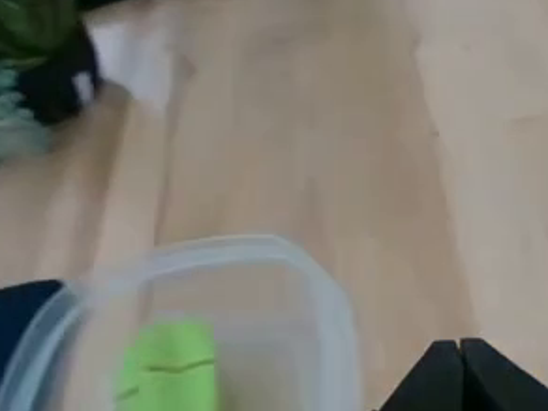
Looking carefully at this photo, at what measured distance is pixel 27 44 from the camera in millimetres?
478

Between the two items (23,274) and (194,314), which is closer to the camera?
(194,314)

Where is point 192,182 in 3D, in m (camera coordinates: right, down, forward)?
(-0.052, -0.014, 0.430)

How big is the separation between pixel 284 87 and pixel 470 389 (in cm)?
39.7

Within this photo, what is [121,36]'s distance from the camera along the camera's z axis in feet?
1.96

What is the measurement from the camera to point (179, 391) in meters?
0.28

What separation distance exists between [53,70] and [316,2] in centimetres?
20.7

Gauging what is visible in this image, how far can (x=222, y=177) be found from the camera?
423 mm

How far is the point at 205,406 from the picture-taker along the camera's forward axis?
278 mm

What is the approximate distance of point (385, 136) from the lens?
388 mm

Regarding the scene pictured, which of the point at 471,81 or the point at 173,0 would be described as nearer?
the point at 471,81

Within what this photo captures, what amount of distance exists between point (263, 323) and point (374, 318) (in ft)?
0.20

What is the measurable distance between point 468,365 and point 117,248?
0.35 m

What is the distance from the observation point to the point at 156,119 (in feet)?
1.62

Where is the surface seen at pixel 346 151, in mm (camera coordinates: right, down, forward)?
(47, -35, 394)

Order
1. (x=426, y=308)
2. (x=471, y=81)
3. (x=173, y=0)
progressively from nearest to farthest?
1. (x=426, y=308)
2. (x=471, y=81)
3. (x=173, y=0)

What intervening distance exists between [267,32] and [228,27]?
4.3 cm

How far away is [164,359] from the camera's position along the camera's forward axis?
0.972ft

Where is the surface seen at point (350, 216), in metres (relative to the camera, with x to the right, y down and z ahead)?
(0.045, 0.007, 0.357)

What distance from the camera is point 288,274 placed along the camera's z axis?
0.35 meters

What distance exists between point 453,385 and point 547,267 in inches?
9.32

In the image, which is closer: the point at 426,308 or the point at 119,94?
the point at 426,308

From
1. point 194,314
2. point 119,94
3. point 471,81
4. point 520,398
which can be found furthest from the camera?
point 119,94
